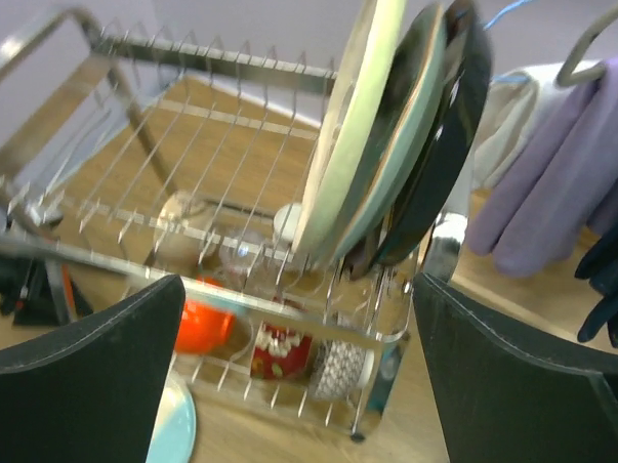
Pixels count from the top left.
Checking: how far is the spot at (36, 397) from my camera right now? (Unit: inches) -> It's about 2.8 inches away.
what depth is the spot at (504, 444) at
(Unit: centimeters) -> That's 7.8 centimeters.
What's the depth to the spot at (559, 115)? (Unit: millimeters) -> Maybe 367 millimeters.
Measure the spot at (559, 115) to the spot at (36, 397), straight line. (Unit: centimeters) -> About 43.1 centimeters, straight-line.
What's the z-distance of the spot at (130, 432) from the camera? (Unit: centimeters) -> That's 10.6 centimeters.
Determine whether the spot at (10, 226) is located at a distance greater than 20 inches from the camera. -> No
